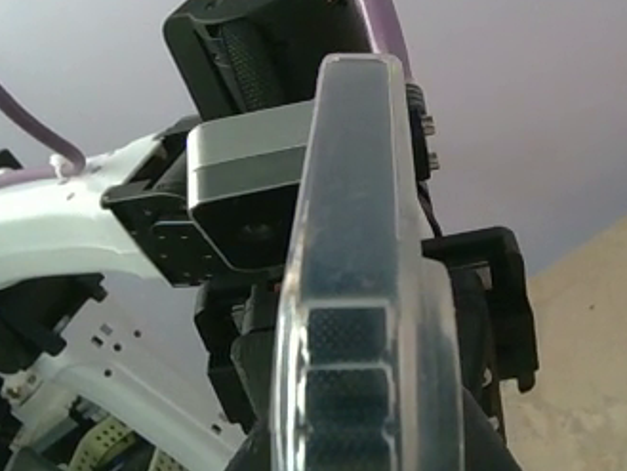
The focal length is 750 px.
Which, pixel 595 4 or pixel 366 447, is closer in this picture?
pixel 366 447

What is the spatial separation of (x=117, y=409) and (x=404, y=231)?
504 millimetres

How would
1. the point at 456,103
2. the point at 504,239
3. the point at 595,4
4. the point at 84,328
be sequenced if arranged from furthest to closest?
the point at 456,103
the point at 595,4
the point at 84,328
the point at 504,239

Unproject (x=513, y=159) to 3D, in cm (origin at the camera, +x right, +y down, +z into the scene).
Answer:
(21.3, -8.1, 77.7)

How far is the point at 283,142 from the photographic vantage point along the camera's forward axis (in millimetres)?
178

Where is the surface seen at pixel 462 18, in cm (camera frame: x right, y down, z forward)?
(14.6, -21.3, 71.0)

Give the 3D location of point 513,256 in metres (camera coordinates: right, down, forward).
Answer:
(0.061, 0.006, 0.225)

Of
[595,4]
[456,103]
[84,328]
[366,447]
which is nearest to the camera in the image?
[366,447]

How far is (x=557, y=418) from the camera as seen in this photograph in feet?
2.045

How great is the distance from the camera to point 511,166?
782mm

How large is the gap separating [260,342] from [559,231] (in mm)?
669

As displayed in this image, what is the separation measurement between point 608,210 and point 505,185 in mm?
118

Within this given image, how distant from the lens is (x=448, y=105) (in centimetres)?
75.5

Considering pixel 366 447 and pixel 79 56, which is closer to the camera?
pixel 366 447

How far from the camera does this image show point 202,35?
0.264m

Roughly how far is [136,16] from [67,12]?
0.069 m

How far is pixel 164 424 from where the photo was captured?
0.541m

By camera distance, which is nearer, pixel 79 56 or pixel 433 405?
pixel 433 405

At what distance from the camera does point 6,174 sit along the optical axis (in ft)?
1.463

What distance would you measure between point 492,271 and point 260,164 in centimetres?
8.7

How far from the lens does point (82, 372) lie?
1.712 feet

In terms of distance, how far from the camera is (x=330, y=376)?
0.057 meters

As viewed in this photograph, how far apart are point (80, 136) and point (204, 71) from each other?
576mm
